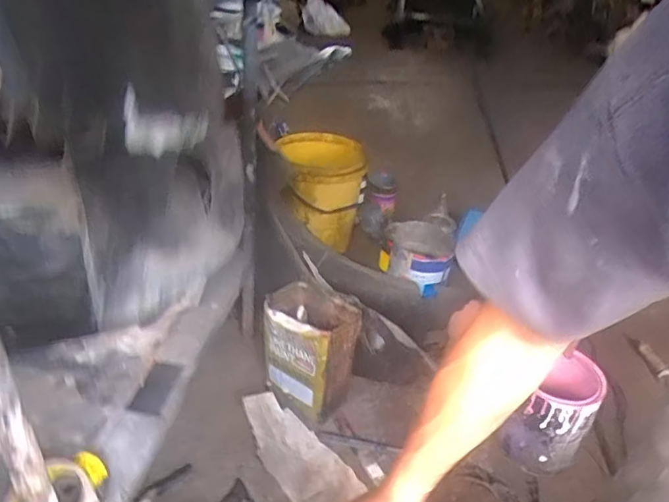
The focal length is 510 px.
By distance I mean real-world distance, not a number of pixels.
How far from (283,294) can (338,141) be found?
0.704 m

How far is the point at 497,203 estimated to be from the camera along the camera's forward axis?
341 mm

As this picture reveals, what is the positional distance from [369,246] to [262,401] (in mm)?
709

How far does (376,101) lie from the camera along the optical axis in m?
2.701

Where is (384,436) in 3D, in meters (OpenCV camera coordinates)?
(0.099, 0.367, 1.016)

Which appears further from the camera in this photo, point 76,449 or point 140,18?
point 76,449

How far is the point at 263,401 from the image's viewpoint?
1.020m

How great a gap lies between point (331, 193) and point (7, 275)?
874 millimetres

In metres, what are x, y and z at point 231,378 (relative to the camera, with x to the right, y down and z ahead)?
(-0.225, 0.279, 1.121)

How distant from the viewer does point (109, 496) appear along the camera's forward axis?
616mm

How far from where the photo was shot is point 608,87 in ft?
0.777

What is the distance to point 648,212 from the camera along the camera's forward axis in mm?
224

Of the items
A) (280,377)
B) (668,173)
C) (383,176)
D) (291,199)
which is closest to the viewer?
(668,173)

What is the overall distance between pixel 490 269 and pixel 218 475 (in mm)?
742

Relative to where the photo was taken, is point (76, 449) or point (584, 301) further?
point (76, 449)

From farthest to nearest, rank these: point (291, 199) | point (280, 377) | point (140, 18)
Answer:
point (291, 199)
point (280, 377)
point (140, 18)

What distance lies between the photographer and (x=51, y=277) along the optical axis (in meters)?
0.713

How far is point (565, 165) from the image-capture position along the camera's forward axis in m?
0.267

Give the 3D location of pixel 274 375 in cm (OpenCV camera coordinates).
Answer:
(-12.2, 25.2, 103.9)

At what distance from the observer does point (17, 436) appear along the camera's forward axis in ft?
1.354

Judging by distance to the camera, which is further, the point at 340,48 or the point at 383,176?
the point at 383,176

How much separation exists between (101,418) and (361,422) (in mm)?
528

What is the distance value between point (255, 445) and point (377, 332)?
0.312 m
